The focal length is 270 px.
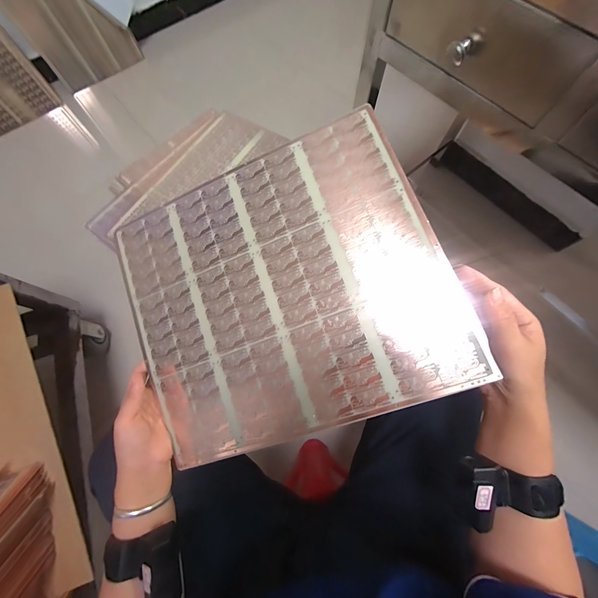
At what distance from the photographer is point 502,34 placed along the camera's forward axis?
297mm

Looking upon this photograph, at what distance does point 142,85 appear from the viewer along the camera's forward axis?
128.8 centimetres

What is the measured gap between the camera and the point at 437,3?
32.3 cm

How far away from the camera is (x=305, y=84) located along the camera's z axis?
1.283 m

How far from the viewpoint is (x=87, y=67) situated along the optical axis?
123.4 cm

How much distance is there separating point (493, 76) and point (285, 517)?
0.658 meters

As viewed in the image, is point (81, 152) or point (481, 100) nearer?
point (481, 100)

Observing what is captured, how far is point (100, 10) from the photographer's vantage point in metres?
1.041

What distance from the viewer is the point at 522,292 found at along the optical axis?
3.321 ft

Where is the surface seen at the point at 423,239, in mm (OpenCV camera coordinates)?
(136, -65, 292)

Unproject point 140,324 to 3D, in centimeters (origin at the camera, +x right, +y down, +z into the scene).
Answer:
(-21.4, 3.4, 36.1)

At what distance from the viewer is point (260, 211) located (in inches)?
13.37

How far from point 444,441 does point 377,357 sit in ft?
0.630

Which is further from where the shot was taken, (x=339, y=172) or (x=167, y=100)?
(x=167, y=100)

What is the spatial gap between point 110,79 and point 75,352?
1271mm

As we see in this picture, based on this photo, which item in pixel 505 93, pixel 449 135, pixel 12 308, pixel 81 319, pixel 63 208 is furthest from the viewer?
pixel 63 208

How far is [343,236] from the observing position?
31.3cm

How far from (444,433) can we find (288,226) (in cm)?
35.1

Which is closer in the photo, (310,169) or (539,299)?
(310,169)

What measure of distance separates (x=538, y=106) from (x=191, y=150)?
521mm

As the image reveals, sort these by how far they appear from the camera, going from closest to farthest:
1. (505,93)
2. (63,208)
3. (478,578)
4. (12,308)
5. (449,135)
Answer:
(478,578) < (505,93) < (12,308) < (449,135) < (63,208)

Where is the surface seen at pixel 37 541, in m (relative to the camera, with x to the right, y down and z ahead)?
(-0.416, 0.386, 0.425)

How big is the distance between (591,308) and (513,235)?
341 mm
